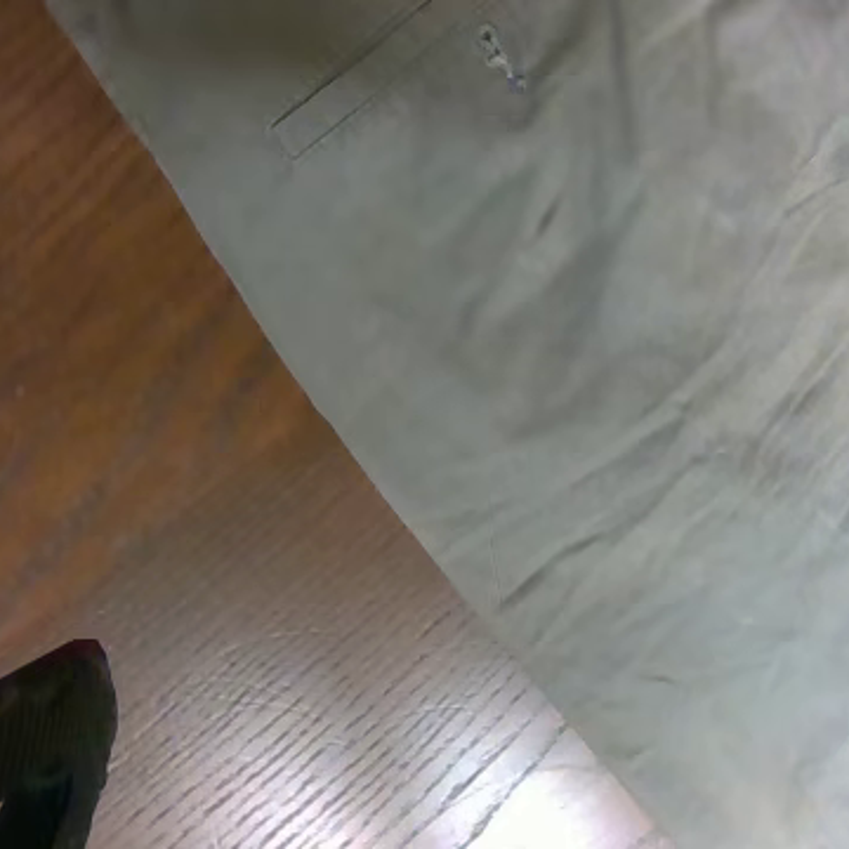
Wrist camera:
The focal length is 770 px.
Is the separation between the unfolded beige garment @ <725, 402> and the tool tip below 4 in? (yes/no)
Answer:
No
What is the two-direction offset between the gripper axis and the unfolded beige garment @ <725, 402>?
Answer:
3.3 in to the right, then 1.4 in down
